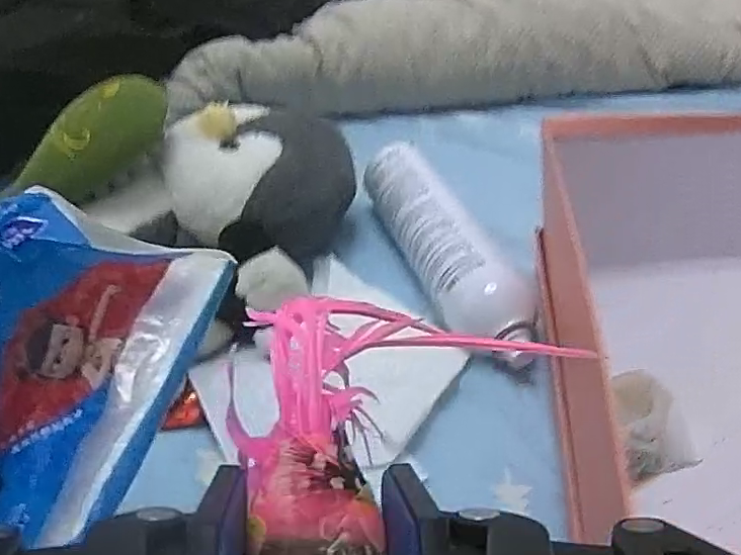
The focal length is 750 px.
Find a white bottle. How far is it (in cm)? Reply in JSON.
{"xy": [480, 295], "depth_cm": 44.7}
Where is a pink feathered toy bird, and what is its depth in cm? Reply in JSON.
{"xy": [317, 546], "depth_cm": 12.8}
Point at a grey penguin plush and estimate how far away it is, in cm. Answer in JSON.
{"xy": [260, 186], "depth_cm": 51.3}
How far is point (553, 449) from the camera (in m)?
0.398
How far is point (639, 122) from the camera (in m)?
0.450
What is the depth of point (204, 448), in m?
0.436
